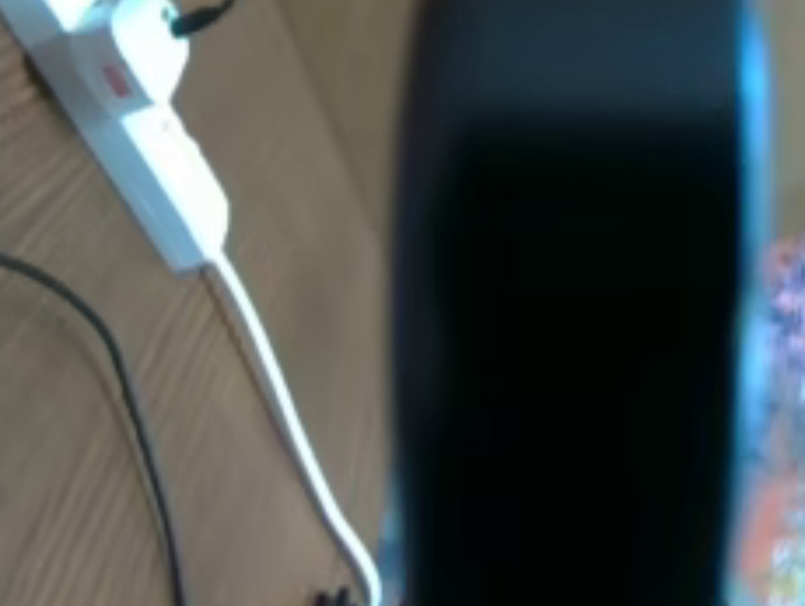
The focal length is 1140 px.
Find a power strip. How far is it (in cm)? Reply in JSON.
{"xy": [110, 54], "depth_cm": 53.2}
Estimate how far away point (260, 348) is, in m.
0.678
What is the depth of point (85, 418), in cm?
49.9
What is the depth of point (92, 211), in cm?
55.7
